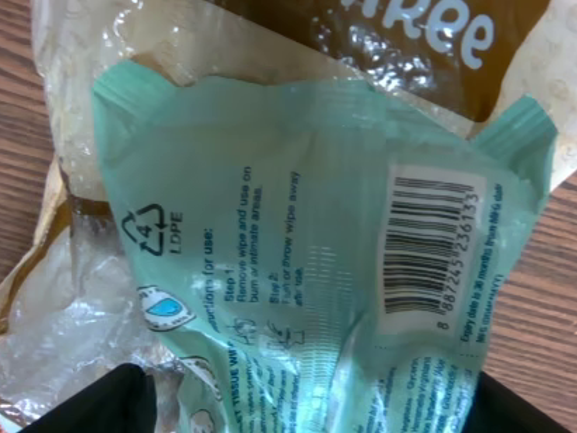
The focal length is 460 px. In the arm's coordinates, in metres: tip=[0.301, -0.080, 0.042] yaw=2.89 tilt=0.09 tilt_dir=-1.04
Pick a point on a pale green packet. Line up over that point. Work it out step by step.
Pale green packet: at (326, 227)
Where the gripper would land: (292, 390)
Offset right in the image ≈ 0.006 m
Offset up in the image ≈ 0.038 m
Image right, in the arm's axes = (cos(yaw), sin(yaw)) = (cos(2.89), sin(2.89)) = (-0.969, 0.249)
Image up, in the arm's axes = (-sin(yaw), cos(yaw)) = (-0.249, -0.969)
Move = offset right × image right + offset up × image up = 0.006 × (-0.969, 0.249) + 0.038 × (-0.249, -0.969) = (-0.015, -0.035) m
Target = tip + move = (0.301, -0.080) + (-0.015, -0.035) = (0.286, -0.115) m
Distance to move = √((-0.015)² + (-0.035)²) = 0.038 m
Already lined up (within 0.02 m)? 0.038 ≥ 0.02, so no
